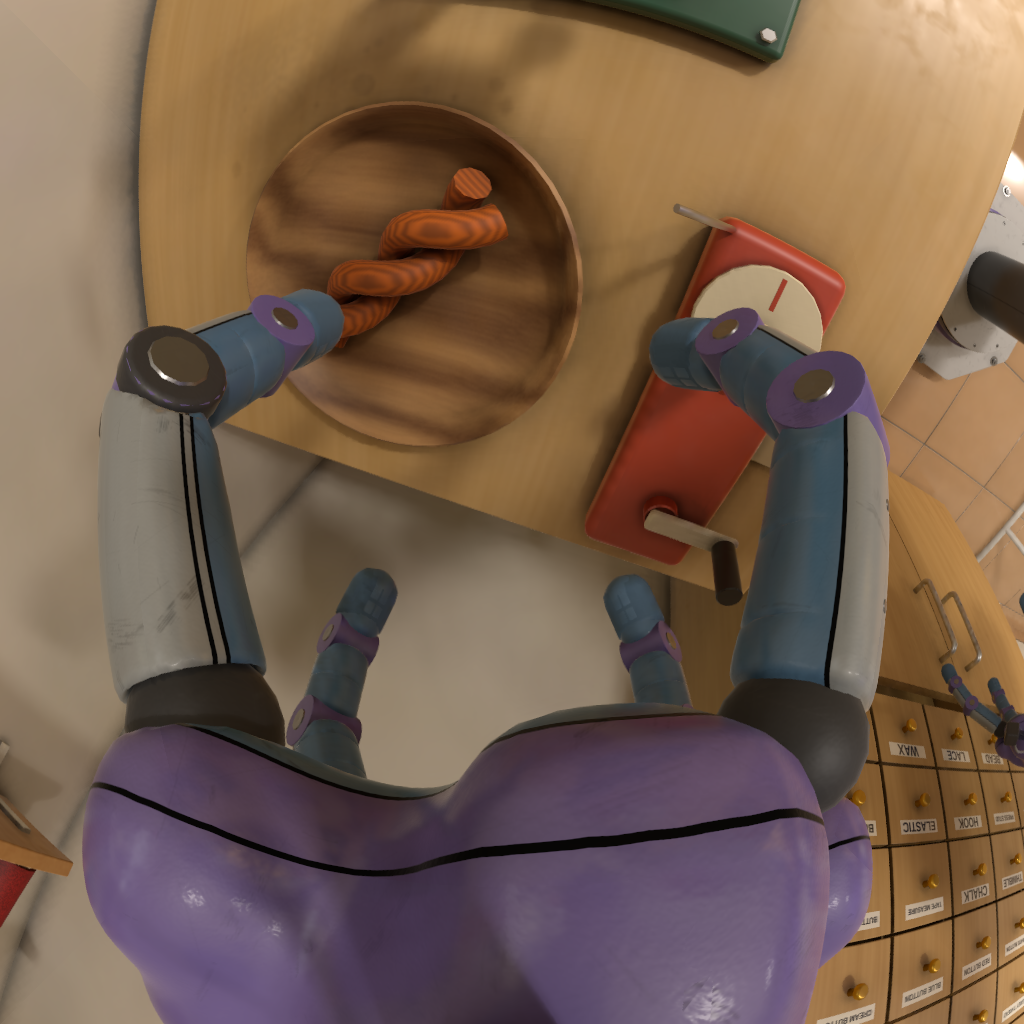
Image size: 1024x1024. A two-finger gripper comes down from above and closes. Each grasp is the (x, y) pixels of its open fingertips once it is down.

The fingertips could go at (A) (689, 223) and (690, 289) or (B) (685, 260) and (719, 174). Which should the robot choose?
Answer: B

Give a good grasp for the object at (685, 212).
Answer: [[691, 243], [714, 193]]

